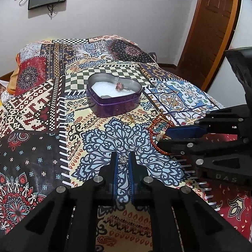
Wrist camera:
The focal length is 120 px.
Compare the depth of the spot at pixel (190, 33) and the quilt located at (31, 108). Which is farther?
The spot at pixel (190, 33)
Less than 20 inches from the camera: is that where the spot at pixel (155, 40) is?
No
Now determine: the spot at pixel (63, 160) or the spot at pixel (216, 168), which is farther from the camera?
The spot at pixel (63, 160)
Who is nearer to the camera, the spot at pixel (174, 27) or the spot at pixel (132, 103)?
The spot at pixel (132, 103)
Quick one: depth of the spot at pixel (144, 87) (inches)?
11.0 inches
Between the quilt located at (31, 108) and the spot at pixel (190, 33), what's the distance (inches)?
91.4 inches
How far does the spot at pixel (216, 168) sit from the spot at pixel (155, 40) (inches)?
77.1 inches
